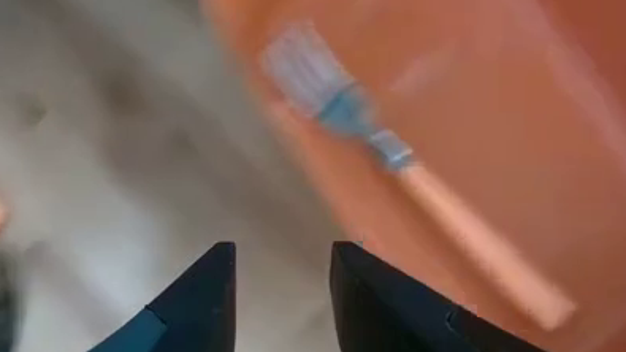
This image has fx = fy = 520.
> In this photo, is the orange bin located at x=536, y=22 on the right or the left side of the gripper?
right
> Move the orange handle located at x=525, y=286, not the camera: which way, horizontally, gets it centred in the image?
left
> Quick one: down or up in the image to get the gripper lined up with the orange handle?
down
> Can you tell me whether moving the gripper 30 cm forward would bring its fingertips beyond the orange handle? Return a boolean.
True
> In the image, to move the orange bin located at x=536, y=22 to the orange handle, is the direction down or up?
down
